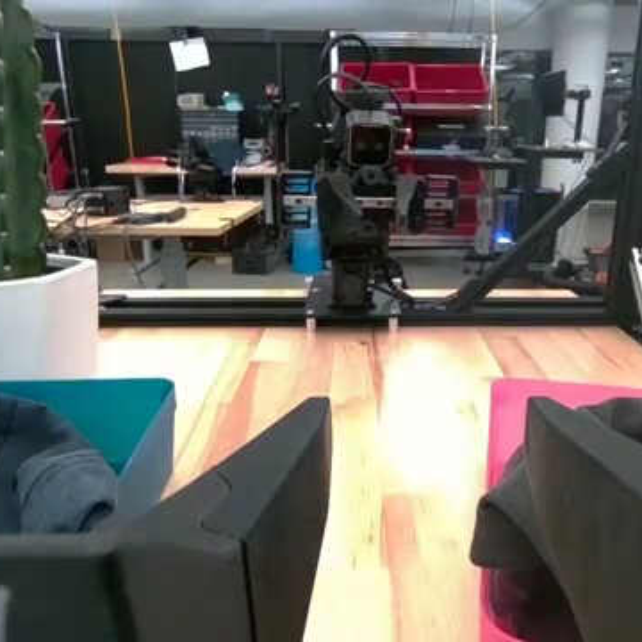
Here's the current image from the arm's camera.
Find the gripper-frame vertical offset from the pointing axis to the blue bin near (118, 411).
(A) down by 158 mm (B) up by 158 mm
A
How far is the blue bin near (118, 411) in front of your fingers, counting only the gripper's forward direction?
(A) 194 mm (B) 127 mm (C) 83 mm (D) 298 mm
D
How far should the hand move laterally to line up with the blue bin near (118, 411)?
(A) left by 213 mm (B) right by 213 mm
A
